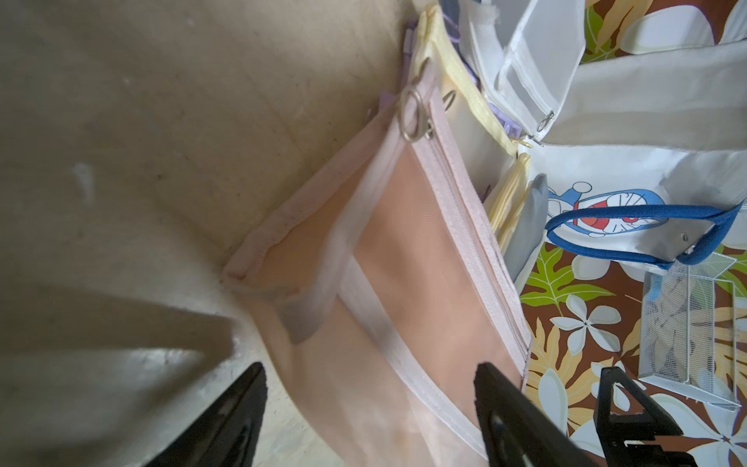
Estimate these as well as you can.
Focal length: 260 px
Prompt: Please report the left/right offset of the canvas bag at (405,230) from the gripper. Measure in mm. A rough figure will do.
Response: right 13 millimeters

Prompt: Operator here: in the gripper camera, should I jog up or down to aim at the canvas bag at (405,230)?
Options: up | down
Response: up

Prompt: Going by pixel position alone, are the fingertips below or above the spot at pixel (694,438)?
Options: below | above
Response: above

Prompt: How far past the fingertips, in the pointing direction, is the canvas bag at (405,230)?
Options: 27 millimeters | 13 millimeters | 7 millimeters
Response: 27 millimeters

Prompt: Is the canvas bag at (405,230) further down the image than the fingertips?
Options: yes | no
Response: no

